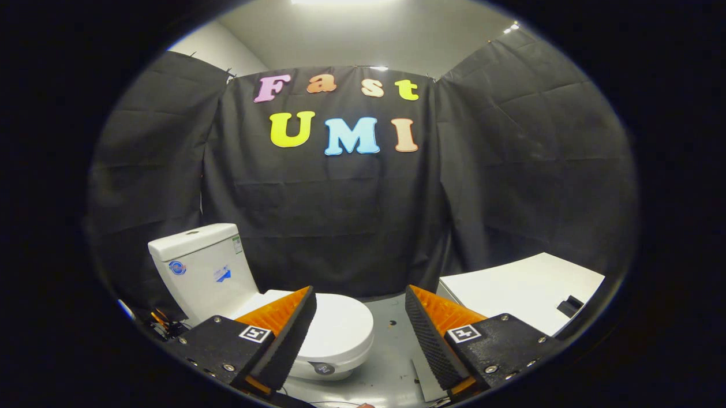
[INFO] Euclidean distance the surface at (331, 235) to the surface at (496, 232) (inches): 37.1
[INFO] camera range to the surface at (217, 220) (inches): 40.2
[INFO] distance from camera to the surface at (239, 110) (inches): 42.2
[INFO] the surface at (496, 232) camera range (inches): 29.0
